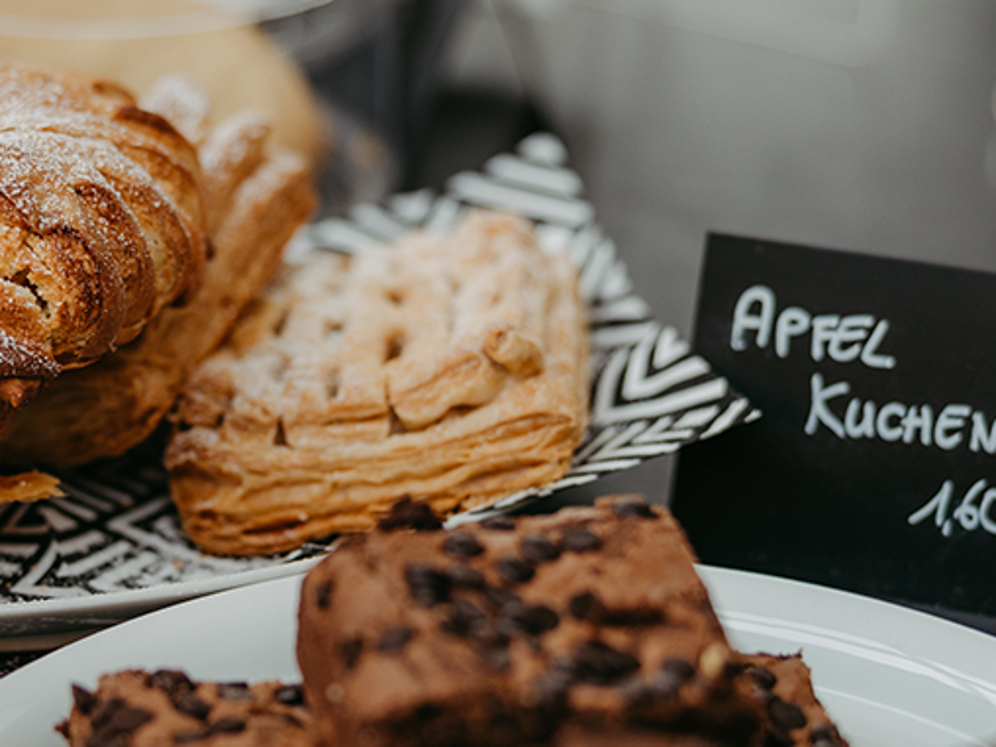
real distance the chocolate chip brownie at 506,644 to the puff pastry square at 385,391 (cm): 15.2
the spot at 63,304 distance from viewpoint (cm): 46.6
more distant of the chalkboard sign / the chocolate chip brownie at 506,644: chalkboard sign
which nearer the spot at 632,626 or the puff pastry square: spot at 632,626
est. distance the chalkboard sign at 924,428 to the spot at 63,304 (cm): 18.2
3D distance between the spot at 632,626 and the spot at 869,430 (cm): 13.2
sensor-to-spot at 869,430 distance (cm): 49.1
